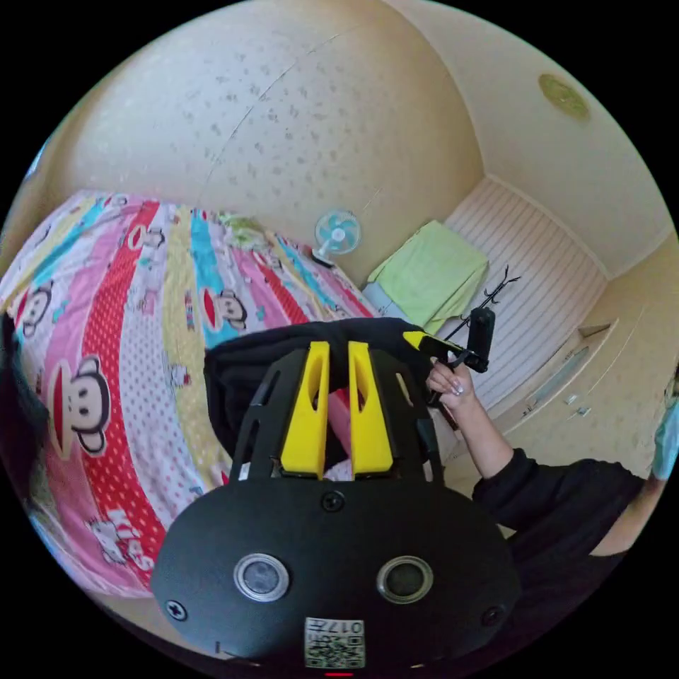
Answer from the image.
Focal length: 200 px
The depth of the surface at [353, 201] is five feet.
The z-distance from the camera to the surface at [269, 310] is two feet.
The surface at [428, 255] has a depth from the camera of seven feet.
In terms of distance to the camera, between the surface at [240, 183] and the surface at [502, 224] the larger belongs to the surface at [502, 224].
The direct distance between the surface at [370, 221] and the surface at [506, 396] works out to nine feet.
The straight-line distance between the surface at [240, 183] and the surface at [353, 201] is three feet.
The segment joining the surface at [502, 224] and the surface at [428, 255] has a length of four feet.
